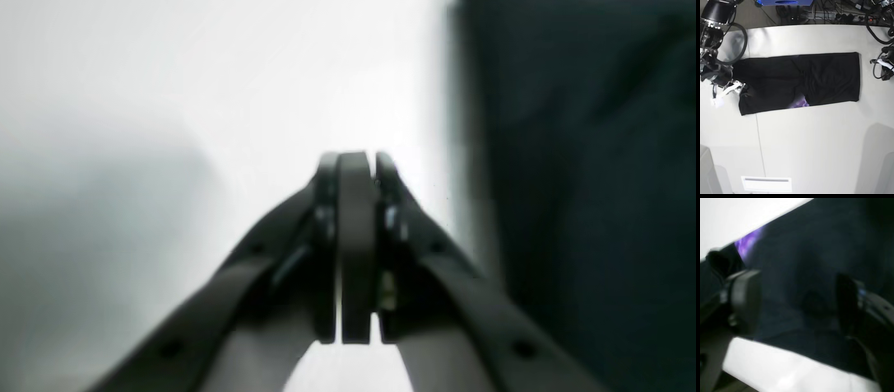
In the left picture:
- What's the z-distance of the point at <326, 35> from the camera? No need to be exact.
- 19 cm
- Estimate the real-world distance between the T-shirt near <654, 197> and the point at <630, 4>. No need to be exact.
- 9 cm
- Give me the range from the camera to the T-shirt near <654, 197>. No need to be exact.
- 19 cm
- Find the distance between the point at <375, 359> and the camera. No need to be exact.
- 17 cm
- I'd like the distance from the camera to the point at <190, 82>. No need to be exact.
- 18 cm
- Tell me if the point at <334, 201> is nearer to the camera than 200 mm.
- yes
